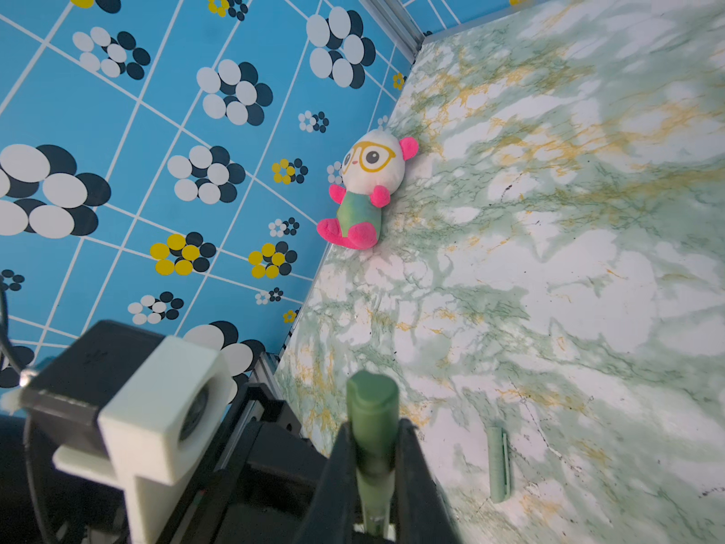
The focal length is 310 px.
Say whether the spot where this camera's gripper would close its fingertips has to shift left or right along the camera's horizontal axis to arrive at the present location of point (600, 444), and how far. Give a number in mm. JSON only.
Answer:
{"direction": "right", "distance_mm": 184}

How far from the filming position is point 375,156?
0.471 metres

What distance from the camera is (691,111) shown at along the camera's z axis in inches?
9.76

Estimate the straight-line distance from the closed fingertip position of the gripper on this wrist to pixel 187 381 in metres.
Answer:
0.058

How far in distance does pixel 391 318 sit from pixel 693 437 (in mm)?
300

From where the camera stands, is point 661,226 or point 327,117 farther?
point 327,117

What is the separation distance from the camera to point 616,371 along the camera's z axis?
23.9 centimetres

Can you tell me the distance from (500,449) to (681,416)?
13.2cm

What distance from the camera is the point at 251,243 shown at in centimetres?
61.3

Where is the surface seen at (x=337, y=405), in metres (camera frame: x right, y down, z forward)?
(-0.036, 0.191, 0.468)

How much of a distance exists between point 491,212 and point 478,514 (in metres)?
0.296

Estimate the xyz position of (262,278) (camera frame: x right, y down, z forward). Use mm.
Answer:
(-211, 12, 649)

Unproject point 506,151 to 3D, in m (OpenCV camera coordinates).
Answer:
(0.181, -0.143, 0.375)

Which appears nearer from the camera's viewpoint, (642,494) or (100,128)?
(642,494)

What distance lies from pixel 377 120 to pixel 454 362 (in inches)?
20.87

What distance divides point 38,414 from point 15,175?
20.71 inches

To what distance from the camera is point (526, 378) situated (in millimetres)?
287

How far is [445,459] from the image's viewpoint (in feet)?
1.060

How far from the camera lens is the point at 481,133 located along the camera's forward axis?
0.411m

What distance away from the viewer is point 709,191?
0.744 feet

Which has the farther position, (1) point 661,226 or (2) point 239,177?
(2) point 239,177

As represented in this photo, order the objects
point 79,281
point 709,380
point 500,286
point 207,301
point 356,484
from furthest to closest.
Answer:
point 207,301
point 79,281
point 500,286
point 709,380
point 356,484

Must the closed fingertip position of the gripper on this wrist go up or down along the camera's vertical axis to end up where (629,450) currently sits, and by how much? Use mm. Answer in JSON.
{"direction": "down", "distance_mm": 76}

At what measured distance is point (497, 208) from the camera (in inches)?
14.24

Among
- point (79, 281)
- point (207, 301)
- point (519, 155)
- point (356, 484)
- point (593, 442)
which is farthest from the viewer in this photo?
point (207, 301)

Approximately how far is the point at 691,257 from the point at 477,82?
0.349 m

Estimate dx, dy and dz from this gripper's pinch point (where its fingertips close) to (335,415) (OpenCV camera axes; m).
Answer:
(-0.042, 0.157, 0.373)
